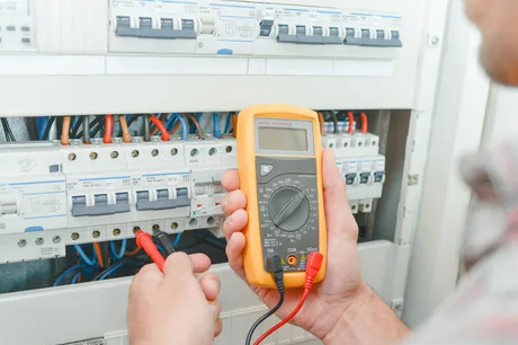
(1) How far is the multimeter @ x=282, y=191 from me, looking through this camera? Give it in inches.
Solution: Maybe 41.8 in.
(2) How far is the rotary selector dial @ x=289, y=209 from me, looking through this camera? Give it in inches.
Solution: Maybe 41.8 in.
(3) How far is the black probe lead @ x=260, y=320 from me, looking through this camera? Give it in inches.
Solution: Maybe 42.3 in.
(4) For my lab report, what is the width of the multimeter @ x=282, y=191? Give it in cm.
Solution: About 8.1 cm across.
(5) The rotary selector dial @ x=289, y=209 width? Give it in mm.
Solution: Just about 46 mm.
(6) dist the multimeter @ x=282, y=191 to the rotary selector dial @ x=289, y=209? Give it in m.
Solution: 0.020 m
